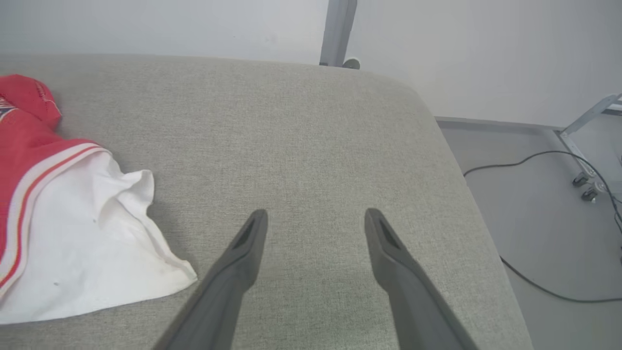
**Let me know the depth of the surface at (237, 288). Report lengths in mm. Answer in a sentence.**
The surface at (237, 288) lies at roughly 72 mm from the camera.

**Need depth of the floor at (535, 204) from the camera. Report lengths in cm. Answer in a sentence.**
The distance between the lens and the floor at (535, 204) is 70.5 cm.

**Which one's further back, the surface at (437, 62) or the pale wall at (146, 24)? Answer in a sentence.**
Of the surface at (437, 62) and the pale wall at (146, 24), the more distant from the viewpoint is the surface at (437, 62).

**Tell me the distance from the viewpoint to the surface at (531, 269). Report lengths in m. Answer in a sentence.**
From the lens, the surface at (531, 269) is about 0.595 m away.

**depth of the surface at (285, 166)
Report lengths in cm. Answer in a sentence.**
The camera is separated from the surface at (285, 166) by 24.1 cm.

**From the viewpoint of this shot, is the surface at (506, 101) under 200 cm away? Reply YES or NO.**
YES

